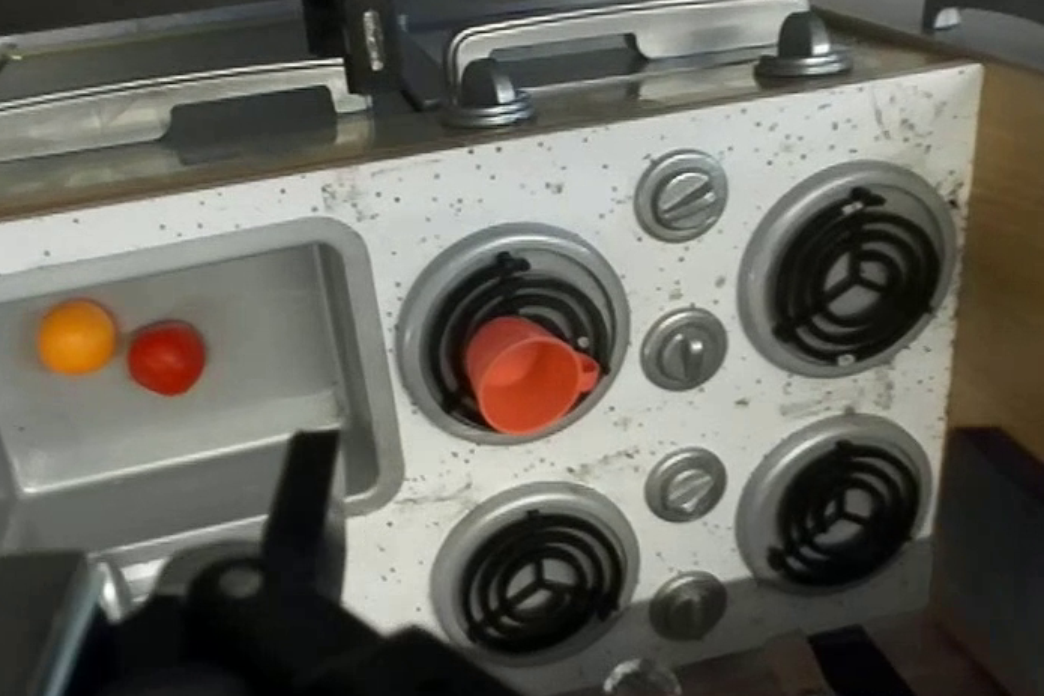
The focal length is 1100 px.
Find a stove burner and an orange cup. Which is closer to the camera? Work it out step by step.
Stove burner: at (544, 570), depth: about 65.5 cm
Orange cup: at (531, 375), depth: about 56.5 cm
Depths: 56.5 < 65.5
Closer: orange cup
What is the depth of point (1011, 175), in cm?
58.6
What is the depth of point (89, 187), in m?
0.590
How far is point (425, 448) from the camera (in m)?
0.624
